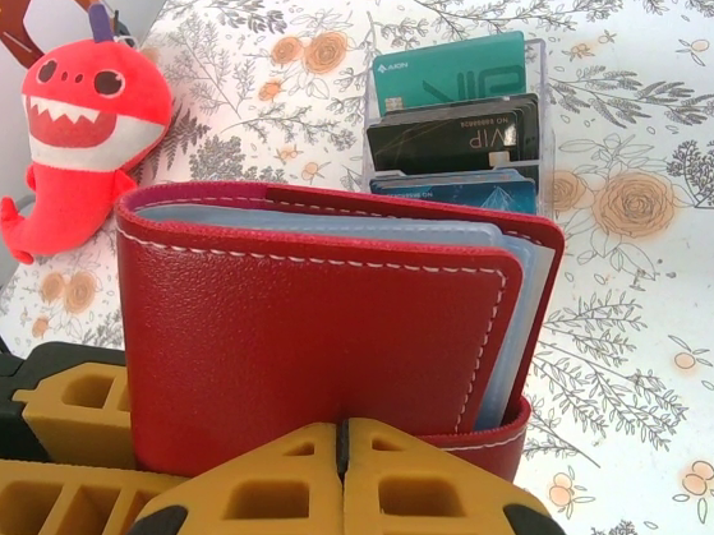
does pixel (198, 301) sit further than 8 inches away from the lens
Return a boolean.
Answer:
false
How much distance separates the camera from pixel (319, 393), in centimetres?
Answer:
9.1
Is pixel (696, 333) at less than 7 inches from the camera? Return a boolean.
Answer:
false
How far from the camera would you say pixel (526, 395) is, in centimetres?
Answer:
28.5
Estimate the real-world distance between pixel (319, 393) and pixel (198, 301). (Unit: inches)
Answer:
1.1
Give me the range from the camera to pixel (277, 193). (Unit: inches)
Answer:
3.7
